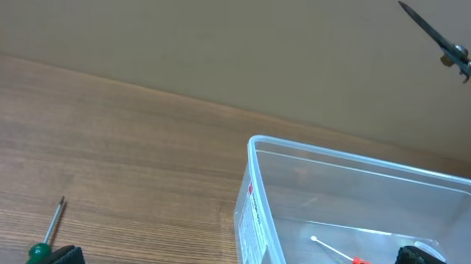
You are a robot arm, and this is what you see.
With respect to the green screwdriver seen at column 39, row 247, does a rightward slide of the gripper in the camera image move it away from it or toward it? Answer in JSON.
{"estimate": "away from it"}
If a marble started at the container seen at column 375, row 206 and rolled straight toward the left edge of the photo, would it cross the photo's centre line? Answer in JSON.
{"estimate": "yes"}
